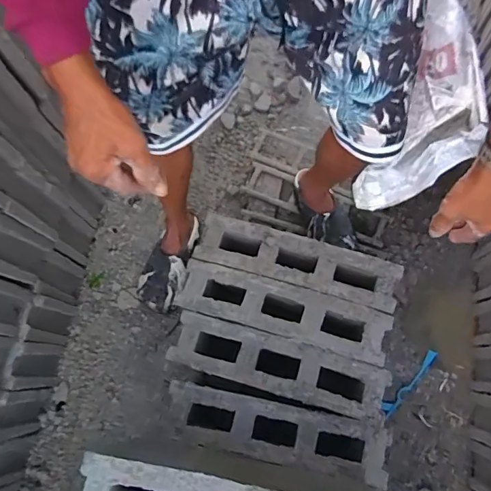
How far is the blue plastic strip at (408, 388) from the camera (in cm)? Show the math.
Edges: (436, 352), (383, 412)
Actual span: about 18.9 cm
Span in the image = sqrt((436 - 383)^2 + (412 - 352)^2) = 80 px
Focal length: about 430 px
Distance = focal length * actual span / span in the image = 430 * 18.9 / 80 = 101.6 cm
